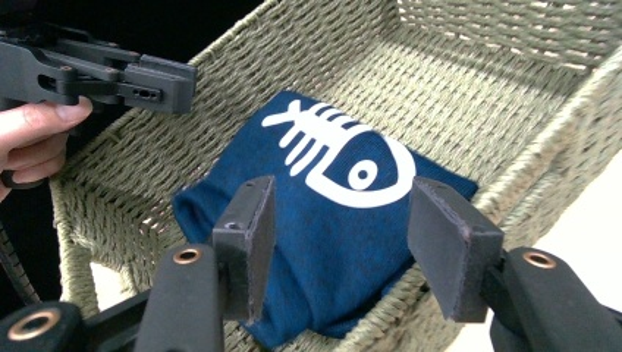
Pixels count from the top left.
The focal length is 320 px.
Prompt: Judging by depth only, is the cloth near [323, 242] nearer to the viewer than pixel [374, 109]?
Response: Yes.

